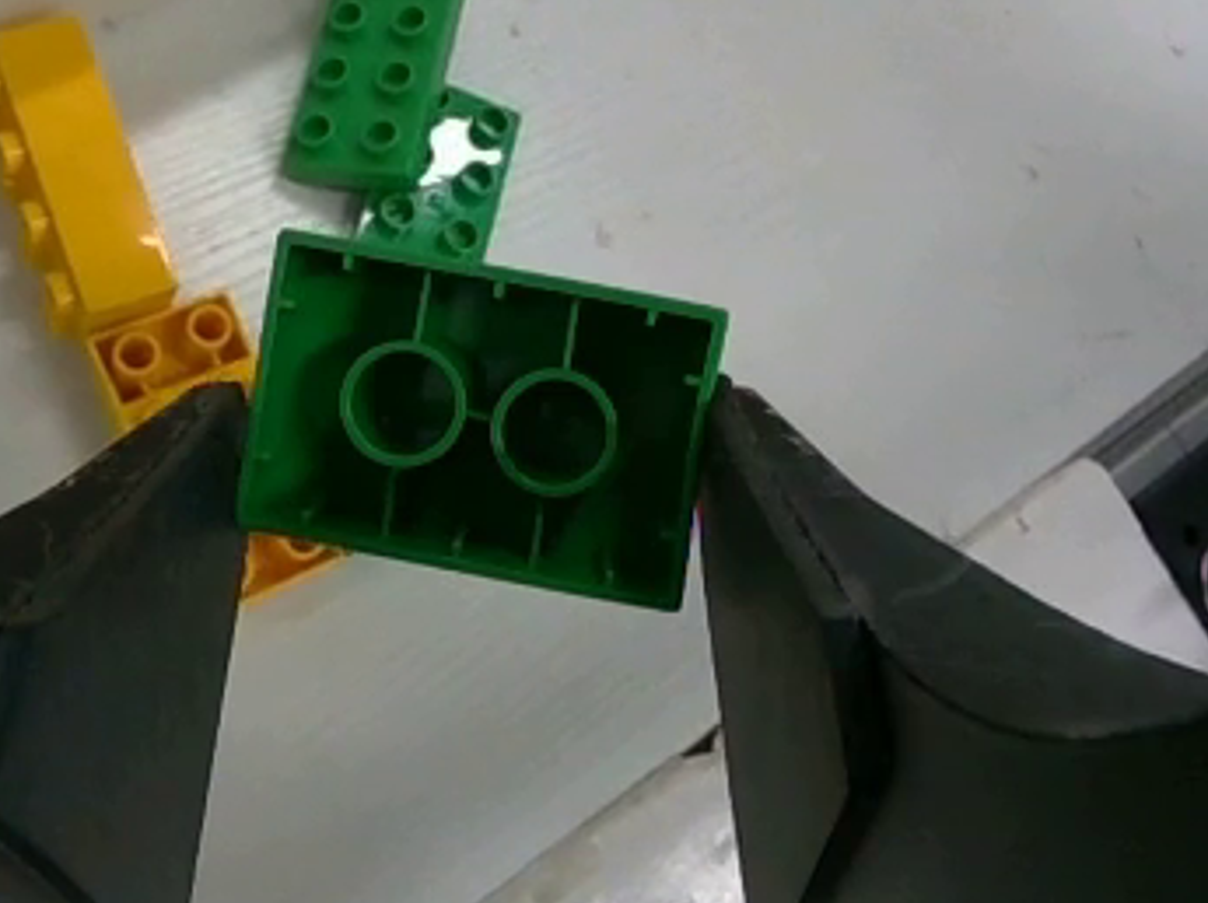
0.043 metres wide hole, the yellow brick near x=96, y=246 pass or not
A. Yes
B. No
A. Yes
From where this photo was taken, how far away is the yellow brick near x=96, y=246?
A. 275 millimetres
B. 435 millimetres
A. 275 millimetres
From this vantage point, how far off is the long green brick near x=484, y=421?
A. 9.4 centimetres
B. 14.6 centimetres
B. 14.6 centimetres
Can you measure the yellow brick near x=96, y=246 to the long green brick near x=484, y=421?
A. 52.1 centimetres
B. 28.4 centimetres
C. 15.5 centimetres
C. 15.5 centimetres
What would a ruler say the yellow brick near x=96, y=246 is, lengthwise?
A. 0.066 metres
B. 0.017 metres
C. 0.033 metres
A. 0.066 metres
